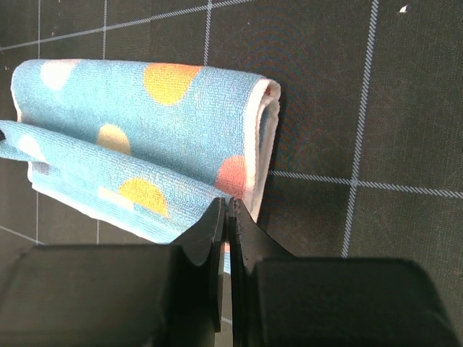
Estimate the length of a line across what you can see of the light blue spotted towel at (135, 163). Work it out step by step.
True size ≈ 12.5 cm
Opposite edges: (129, 230), (144, 63)
Apparent size = √((144 - 129)² + (230 - 63)²) = 168 px
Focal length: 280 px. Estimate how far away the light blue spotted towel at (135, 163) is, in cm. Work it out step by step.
Distance from the camera = focal length · true size / apparent size = 280 · 12.5 / 168 = 20.8 cm
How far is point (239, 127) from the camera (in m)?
0.15
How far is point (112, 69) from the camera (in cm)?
20.3
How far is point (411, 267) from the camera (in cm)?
3.3
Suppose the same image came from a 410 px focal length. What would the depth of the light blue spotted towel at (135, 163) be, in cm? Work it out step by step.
Distance from the camera = focal length · true size / apparent size = 410 · 12.5 / 168 = 30.5 cm
